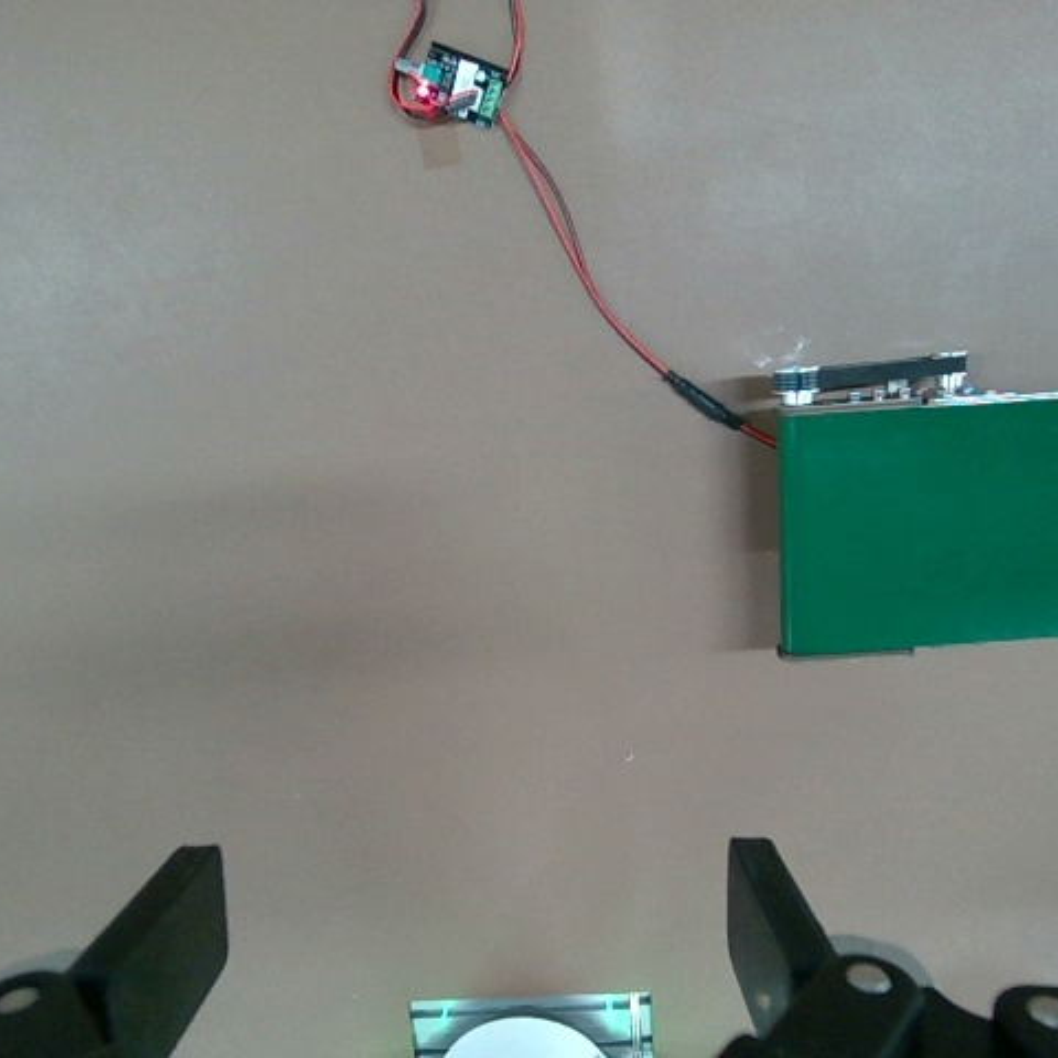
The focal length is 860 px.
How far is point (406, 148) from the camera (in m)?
0.525
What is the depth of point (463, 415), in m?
0.566
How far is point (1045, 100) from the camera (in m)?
0.509
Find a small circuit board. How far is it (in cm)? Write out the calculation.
Pixel: (468, 87)
Endpoints: (422, 71), (501, 101)
Size in pixels = sqrt((501 - 422)^2 + (101 - 71)^2) = 85 px
True size ≈ 4.9 cm
Distance from the camera = focal length * true size / size in pixels = 860 * 4.9 / 85 = 49.6 cm
